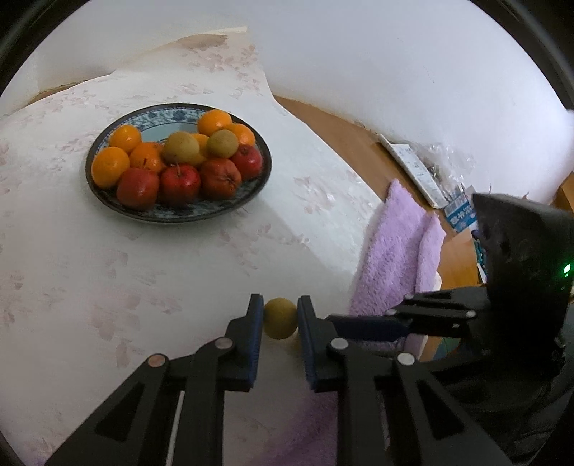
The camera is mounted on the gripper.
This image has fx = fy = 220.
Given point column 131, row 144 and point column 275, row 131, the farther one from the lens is point column 275, row 131.
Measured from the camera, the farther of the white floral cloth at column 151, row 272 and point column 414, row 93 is point column 414, row 93.
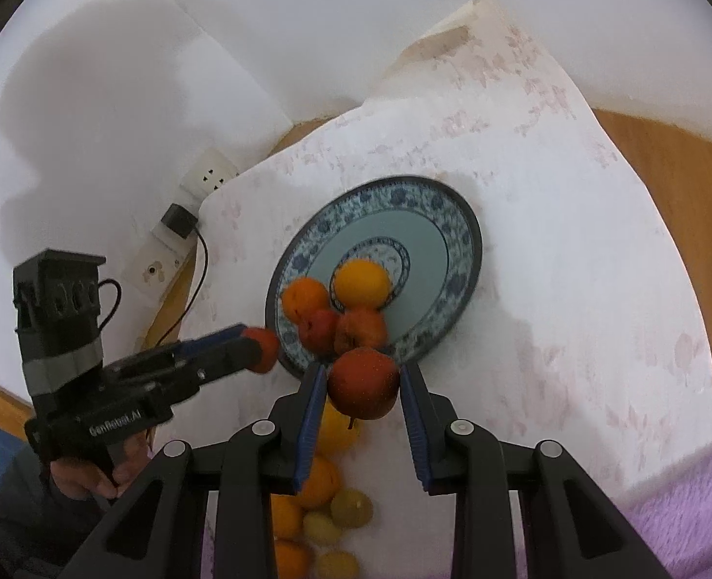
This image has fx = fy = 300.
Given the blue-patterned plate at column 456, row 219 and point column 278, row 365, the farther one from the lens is point column 278, row 365.
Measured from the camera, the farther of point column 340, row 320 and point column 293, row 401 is point column 340, row 320.
